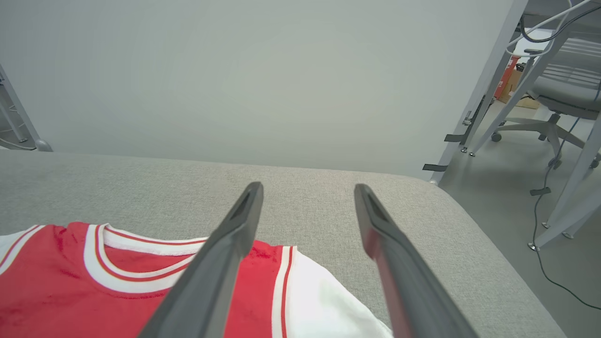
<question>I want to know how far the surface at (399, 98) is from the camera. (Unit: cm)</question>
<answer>53.4 cm</answer>
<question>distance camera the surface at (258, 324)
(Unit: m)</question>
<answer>0.190 m</answer>
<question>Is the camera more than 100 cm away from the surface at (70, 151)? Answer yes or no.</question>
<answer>No</answer>
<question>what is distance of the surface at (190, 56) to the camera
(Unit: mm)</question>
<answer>507 mm</answer>
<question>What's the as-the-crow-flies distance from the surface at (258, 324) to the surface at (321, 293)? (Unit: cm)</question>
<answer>6.7 cm</answer>
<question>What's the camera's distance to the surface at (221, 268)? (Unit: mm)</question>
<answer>66 mm</answer>
